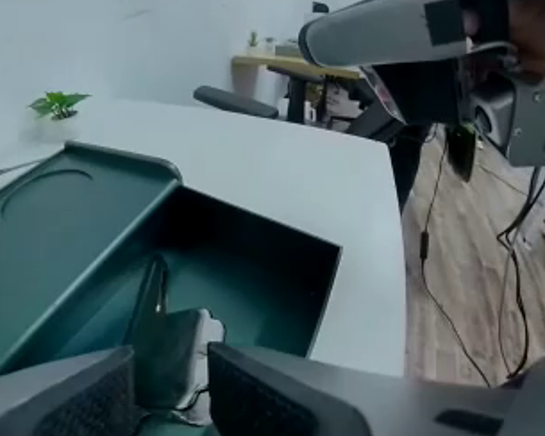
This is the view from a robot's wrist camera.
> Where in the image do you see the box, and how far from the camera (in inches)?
(277, 267), 8.7 inches
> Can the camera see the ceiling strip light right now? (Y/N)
N
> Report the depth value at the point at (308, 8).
approximately 112.0 inches
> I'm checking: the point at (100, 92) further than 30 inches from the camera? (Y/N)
N
